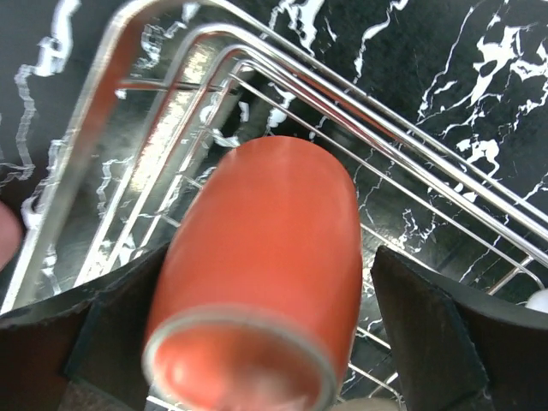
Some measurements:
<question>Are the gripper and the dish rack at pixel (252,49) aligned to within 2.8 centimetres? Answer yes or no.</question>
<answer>no</answer>
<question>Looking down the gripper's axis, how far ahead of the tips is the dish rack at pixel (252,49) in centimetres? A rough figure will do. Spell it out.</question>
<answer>ten centimetres</answer>
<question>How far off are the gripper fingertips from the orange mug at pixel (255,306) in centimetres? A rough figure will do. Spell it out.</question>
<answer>seven centimetres</answer>
